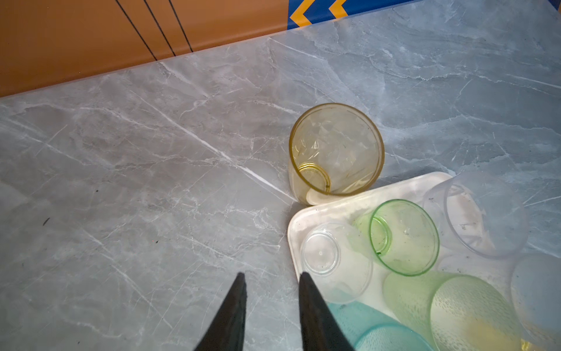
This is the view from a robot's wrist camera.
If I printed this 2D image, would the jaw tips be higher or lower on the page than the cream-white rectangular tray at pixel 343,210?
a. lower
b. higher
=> a
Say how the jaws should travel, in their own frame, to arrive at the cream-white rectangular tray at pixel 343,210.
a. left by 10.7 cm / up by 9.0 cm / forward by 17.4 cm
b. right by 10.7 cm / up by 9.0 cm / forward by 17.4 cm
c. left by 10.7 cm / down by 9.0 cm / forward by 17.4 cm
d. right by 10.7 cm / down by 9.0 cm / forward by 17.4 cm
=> d
